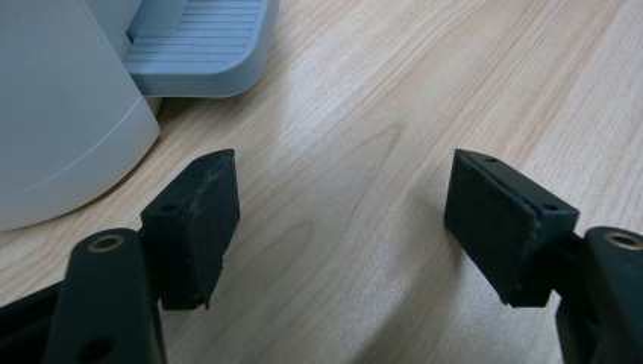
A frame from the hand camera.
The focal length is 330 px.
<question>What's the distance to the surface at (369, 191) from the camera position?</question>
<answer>About 0.111 meters from the camera.</answer>
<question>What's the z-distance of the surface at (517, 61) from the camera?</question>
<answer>I'd say 0.136 meters.</answer>
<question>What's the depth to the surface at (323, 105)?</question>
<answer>About 0.126 meters.</answer>
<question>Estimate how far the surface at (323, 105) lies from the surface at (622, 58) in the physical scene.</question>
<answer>Around 0.128 meters.</answer>
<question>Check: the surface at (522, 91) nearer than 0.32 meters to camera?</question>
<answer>yes</answer>
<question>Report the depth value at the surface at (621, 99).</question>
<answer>Maybe 0.128 meters.</answer>
